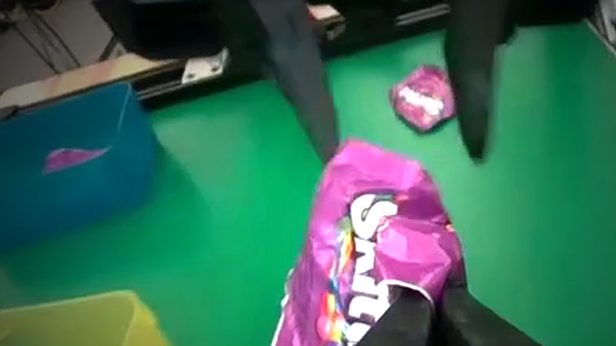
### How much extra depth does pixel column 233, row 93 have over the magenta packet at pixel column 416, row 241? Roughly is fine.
48 centimetres

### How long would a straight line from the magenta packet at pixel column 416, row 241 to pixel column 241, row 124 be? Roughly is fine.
45 centimetres

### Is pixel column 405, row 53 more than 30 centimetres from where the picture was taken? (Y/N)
Y

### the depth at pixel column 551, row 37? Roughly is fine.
48 centimetres

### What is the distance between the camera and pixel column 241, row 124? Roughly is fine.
54 centimetres

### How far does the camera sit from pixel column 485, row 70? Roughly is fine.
14 centimetres

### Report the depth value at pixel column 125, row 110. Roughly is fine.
50 centimetres

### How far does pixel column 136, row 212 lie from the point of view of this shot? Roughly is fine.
49 centimetres

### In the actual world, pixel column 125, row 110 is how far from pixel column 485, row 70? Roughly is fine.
42 centimetres

